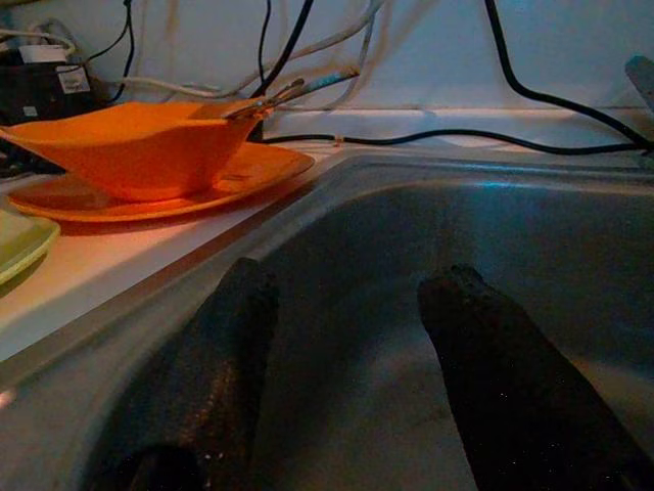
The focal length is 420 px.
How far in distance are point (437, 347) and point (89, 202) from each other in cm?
29.4

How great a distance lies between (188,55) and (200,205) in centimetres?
33.9

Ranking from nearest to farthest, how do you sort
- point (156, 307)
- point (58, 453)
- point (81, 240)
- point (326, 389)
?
point (58, 453)
point (156, 307)
point (81, 240)
point (326, 389)

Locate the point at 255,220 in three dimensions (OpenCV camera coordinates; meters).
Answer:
(-0.045, -0.013, 0.264)

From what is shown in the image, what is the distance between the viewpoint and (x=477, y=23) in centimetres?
36.2

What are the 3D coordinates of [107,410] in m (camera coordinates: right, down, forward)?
(-0.070, 0.055, 0.130)

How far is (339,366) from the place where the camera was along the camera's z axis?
0.313m

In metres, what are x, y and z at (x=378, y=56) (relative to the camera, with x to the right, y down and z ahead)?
(0.054, -0.188, 0.413)

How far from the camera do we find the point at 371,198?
0.316 m

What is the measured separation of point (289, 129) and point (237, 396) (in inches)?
17.46

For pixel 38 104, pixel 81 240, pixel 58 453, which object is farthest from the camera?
pixel 38 104

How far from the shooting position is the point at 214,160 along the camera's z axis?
291mm

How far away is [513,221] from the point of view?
314mm

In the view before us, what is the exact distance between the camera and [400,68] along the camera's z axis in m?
0.408

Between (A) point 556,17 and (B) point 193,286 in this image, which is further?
(A) point 556,17

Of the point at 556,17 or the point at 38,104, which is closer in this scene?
the point at 556,17

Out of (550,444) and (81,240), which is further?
(81,240)

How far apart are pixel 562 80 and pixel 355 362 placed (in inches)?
11.66

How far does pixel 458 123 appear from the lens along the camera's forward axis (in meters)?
0.397

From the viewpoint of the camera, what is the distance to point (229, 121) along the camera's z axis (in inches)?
10.43

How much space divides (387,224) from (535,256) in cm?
11.7

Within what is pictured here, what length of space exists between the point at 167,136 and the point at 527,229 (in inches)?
10.45

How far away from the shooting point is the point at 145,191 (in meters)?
0.288
